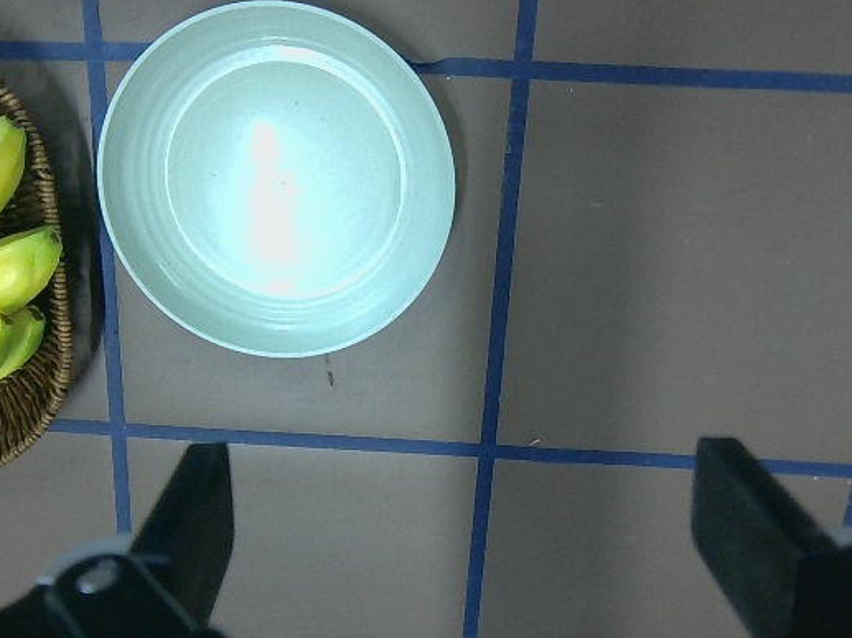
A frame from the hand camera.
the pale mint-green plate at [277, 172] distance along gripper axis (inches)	11.4
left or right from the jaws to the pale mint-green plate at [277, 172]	left
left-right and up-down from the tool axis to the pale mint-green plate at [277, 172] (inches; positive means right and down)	-3.6, -1.3
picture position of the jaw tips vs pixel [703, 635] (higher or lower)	higher
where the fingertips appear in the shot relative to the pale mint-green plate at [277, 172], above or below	below
